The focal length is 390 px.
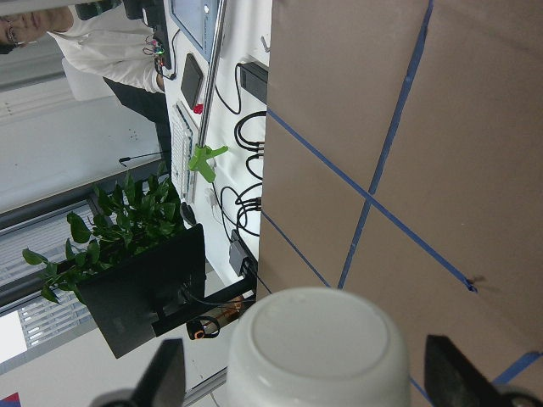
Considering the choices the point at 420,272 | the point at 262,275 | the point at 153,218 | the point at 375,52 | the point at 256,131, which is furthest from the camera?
the point at 153,218

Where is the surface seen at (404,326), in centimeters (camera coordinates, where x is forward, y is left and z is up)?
(55.3, -18.1, -17.7)

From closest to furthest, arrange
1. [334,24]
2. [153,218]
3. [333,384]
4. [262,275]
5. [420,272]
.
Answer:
[333,384] < [334,24] < [420,272] < [262,275] < [153,218]

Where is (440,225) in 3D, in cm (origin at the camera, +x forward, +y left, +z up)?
(42.9, -18.0, -2.7)

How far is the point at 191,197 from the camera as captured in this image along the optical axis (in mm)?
1433

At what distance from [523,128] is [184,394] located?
0.32 metres

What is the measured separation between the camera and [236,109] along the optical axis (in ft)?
2.89

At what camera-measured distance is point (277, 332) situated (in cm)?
12.2

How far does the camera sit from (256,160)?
0.83 m

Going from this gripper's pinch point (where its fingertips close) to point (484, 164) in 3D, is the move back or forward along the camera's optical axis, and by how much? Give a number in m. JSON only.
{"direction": "forward", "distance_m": 0.198}

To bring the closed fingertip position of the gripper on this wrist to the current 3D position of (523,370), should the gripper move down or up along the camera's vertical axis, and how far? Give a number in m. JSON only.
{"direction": "down", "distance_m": 0.118}

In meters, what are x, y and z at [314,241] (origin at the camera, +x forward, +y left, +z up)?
(0.676, -0.066, -0.069)

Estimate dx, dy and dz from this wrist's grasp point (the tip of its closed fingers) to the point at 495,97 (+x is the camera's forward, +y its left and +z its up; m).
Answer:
(0.167, -0.172, 0.147)

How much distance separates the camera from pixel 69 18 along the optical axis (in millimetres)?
1286

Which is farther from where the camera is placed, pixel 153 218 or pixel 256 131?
pixel 153 218

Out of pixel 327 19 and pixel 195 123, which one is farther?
pixel 195 123

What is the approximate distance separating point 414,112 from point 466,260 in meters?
0.17

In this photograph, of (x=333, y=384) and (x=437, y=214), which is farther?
(x=437, y=214)

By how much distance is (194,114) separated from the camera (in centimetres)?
111.0

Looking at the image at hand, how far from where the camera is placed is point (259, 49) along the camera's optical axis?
0.72m

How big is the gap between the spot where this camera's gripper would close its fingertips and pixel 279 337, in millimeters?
44

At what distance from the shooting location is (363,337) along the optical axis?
12.0 cm

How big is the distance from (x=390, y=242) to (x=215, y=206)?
0.83m

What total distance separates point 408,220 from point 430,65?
181 mm

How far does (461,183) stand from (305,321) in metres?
0.32

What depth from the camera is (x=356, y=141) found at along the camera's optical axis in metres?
0.49
